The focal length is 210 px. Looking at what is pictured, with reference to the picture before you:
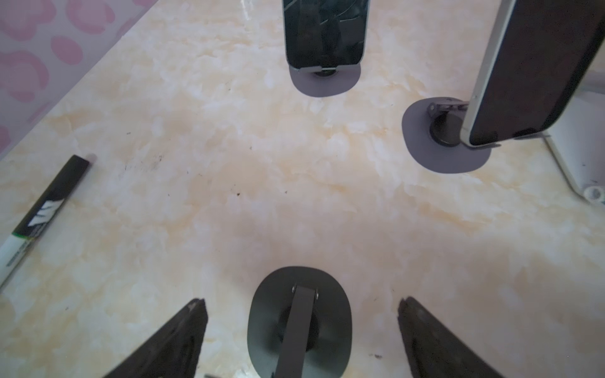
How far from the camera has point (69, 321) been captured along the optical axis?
179 mm

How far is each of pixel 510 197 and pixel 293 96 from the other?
0.229 meters

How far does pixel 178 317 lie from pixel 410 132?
233mm

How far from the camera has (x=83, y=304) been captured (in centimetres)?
18.3

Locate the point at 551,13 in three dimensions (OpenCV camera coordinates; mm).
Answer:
(134, -88, 113)

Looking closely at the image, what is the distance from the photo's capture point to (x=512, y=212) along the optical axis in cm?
18.7

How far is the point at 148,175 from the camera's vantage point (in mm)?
220

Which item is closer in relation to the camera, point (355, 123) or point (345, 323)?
point (345, 323)

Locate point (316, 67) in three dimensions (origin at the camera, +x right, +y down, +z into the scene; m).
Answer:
(0.016, -0.106, 0.197)

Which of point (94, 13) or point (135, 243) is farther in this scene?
point (94, 13)

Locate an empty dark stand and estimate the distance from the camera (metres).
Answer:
[299,322], 0.148 metres

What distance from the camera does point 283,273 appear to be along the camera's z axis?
18.1 cm

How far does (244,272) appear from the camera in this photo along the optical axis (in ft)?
0.604

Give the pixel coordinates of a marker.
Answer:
(42,213)

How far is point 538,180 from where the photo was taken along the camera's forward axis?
19.4cm

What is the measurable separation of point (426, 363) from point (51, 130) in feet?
1.294

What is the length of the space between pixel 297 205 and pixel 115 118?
0.235 m

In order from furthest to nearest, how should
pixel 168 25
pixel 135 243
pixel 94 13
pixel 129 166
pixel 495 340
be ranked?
pixel 94 13 > pixel 168 25 > pixel 129 166 > pixel 135 243 > pixel 495 340

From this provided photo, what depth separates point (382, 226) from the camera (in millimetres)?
189
